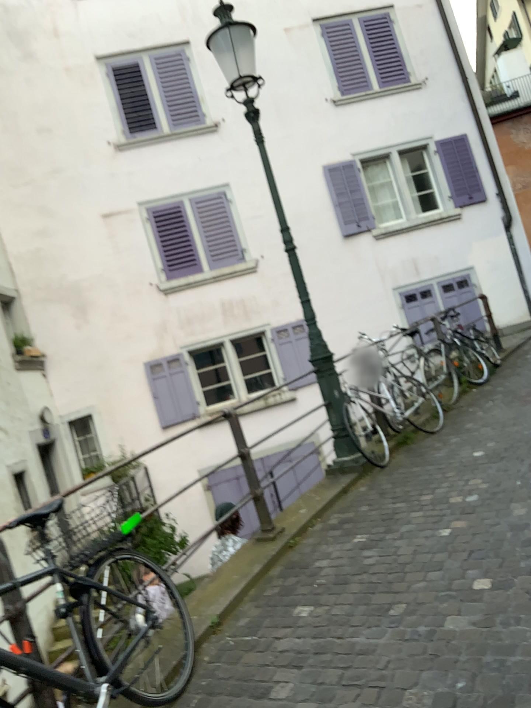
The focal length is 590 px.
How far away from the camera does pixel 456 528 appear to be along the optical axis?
11.4ft

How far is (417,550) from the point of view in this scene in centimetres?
332

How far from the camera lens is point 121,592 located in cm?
269

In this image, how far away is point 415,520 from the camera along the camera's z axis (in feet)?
12.4

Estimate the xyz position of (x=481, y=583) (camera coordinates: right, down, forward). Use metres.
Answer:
(1.01, 1.09, 2.80)

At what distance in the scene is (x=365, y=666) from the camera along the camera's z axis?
244 cm

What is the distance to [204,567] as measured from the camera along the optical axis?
3.92 m

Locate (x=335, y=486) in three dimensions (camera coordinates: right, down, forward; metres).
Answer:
(0.57, 1.12, 4.95)

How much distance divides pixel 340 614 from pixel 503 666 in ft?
2.84

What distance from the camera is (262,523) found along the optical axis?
4.24 metres

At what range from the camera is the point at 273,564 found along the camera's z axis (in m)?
3.72

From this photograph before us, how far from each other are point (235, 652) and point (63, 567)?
0.95m

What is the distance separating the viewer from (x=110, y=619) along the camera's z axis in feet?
8.44

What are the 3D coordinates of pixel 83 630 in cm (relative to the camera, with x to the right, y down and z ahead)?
(-73, 111, 236)
